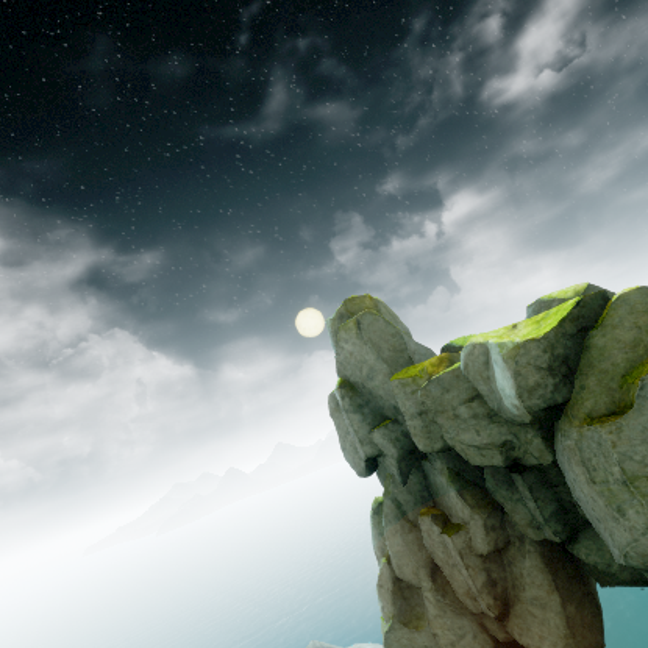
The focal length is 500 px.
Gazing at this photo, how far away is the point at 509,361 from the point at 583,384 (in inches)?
58.0

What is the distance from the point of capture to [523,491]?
12053 millimetres

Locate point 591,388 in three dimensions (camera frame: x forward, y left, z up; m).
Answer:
(9.74, -5.31, -1.34)

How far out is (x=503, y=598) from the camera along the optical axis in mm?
13663

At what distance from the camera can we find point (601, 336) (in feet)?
33.3

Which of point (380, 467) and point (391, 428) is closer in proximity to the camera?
point (391, 428)

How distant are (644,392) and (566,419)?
4.68ft

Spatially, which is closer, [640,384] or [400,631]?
[640,384]

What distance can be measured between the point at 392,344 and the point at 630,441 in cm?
873

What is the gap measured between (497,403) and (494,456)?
1696 millimetres

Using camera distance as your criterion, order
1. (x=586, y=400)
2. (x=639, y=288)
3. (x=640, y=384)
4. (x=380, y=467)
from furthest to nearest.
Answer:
(x=380, y=467)
(x=639, y=288)
(x=586, y=400)
(x=640, y=384)

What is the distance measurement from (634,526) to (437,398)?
17.5 feet

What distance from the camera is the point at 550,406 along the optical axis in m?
9.85

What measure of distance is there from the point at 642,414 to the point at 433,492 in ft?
26.6

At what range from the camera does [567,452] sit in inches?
379

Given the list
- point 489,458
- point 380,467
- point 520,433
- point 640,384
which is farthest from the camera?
point 380,467

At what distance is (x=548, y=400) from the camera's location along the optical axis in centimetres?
986

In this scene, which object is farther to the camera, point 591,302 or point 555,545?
point 555,545

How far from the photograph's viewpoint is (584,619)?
12.9m

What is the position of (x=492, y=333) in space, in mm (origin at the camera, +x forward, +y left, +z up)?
(11816, -4013, -321)

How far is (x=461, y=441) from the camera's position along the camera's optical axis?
12649 mm

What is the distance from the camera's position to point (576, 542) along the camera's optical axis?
11.8 meters

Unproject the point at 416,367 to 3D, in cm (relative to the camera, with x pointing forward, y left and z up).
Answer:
(1504, -282, -145)
